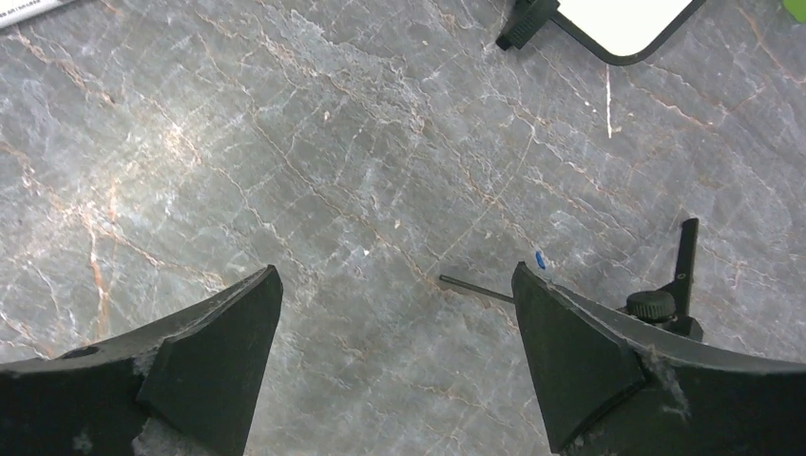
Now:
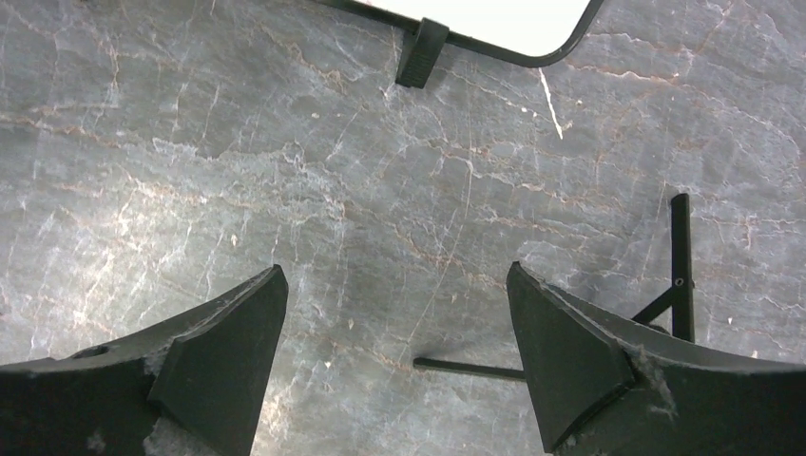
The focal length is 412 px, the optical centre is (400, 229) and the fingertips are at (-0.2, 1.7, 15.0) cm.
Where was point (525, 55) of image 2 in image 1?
[606, 51]
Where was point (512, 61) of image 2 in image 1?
[595, 52]
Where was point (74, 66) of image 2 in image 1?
out of view
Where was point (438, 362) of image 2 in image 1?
[461, 282]
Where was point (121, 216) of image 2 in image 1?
[243, 59]
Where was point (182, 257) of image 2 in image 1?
[279, 113]
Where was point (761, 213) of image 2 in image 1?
[751, 262]
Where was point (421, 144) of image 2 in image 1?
[500, 99]
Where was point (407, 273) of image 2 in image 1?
[457, 198]
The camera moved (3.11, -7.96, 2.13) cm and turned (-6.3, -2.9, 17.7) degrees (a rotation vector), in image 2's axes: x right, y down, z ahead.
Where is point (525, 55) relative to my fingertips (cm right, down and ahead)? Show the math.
Same point in image 1: (606, 51)
Lens distortion: small
Without the rotation = (606, 51) rotated by (6.3, 2.9, -17.7) degrees = (569, -75)
Shift in y = -75 - 55 = -130 px
Pixels from centre = -75 - 229 = -304 px
Depth = (focal length × move down - pixels from centre × move ahead) / shift = (412 × (-7.96) - (-304) × 2.13) / (-130) = (-3279.52 - (-647.52)) / (-130) = -2632 / (-130) = 20.2 cm
Right of the camera = (x - centre x) × depth / focal length = (525 - 400) × 20.2 / 412 = 6.1 cm
Down from the camera = (y - centre y) × depth / focal length = (55 - 229) × 20.2 / 412 = -8.5 cm
Offset = (right, down, depth) - fingertips = (6.1, -8.5, 20.2) - (-0.2, 1.7, 15.0) = (6.3, -10.2, 5.2) cm
Between the fingers? no
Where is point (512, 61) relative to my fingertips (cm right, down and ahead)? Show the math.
Same point in image 1: (595, 52)
Lens distortion: small
Without the rotation = (595, 52) rotated by (6.3, 2.9, -17.7) degrees = (558, -69)
Shift in y = -69 - 61 = -130 px
Pixels from centre = -69 - 229 = -298 px
Depth = (focal length × move down - pixels from centre × move ahead) / shift = (412 × (-7.96) - (-298) × 2.13) / (-130) = (-3279.52 - (-634.74)) / (-130) = -2644.78 / (-130) = 20.3 cm
Right of the camera = (x - centre x) × depth / focal length = (512 - 400) × 20.3 / 412 = 5.5 cm
Down from the camera = (y - centre y) × depth / focal length = (61 - 229) × 20.3 / 412 = -8.3 cm
Offset = (right, down, depth) - fingertips = (5.5, -8.3, 20.3) - (-0.2, 1.7, 15.0) = (5.7, -10.0, 5.3) cm
Between the fingers? no
